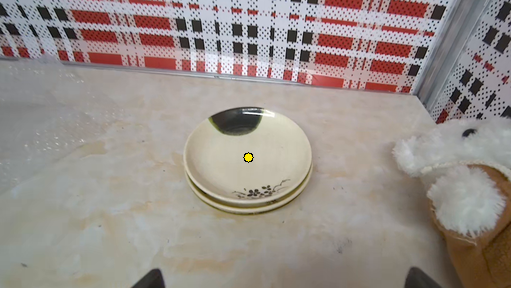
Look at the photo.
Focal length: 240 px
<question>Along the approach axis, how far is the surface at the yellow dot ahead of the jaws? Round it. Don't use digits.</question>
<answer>Nine inches</answer>
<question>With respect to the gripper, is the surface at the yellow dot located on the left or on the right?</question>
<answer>Left</answer>
